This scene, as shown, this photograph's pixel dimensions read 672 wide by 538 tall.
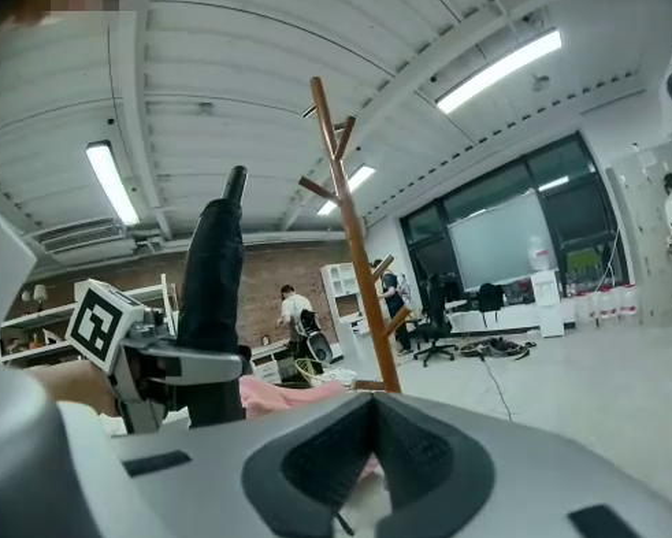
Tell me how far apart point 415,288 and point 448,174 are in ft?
6.681

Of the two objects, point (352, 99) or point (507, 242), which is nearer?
point (352, 99)

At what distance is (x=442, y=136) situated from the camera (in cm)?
211.5

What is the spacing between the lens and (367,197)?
135.89 inches

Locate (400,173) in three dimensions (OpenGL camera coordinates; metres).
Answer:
(0.911, 1.449, -2.856)

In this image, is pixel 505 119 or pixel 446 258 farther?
pixel 446 258

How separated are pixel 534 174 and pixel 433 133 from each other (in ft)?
5.300

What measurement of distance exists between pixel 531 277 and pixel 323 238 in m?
3.284

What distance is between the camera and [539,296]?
164.3 centimetres

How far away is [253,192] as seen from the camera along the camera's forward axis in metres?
2.643

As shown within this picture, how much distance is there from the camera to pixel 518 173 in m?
2.150

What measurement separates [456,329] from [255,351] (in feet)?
10.281

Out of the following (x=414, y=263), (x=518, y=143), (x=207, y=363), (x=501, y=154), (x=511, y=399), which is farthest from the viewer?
(x=414, y=263)

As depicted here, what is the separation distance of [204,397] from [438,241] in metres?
3.763

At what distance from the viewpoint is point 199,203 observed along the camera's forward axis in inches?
97.34

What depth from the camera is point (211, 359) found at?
17.1 cm

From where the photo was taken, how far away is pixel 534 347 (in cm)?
152.1

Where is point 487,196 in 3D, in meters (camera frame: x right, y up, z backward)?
(2.268, 1.186, -2.575)

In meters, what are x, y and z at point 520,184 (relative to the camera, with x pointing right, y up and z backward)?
(2.553, 1.311, -2.144)

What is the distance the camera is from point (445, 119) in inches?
72.44

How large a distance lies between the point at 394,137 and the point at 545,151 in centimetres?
220.1

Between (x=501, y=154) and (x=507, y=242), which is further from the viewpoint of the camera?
(x=507, y=242)

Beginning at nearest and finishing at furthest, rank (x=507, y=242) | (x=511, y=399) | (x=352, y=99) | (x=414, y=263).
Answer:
(x=511, y=399)
(x=352, y=99)
(x=507, y=242)
(x=414, y=263)
